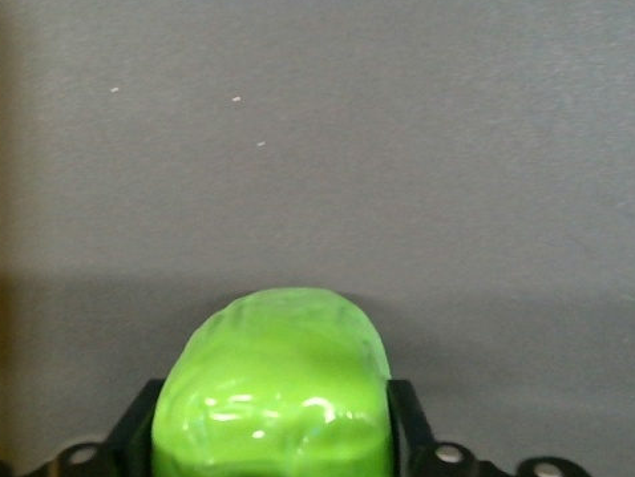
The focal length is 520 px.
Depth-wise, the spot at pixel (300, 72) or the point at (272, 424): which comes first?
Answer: The point at (272, 424)
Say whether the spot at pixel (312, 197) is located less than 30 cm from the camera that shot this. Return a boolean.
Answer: True
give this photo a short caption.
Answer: glossy green object between black gripper fingers
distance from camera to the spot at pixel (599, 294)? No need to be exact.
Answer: 18 cm
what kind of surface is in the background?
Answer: a plain grey surface
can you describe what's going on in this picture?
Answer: a shiny, bright green rounded object sits between two black gripper fingers at the bottom of the view. behind it is a plain grey surface with a few tiny pale specks and a soft shadow across the lower part.
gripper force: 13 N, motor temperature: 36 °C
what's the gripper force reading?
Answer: 13 N
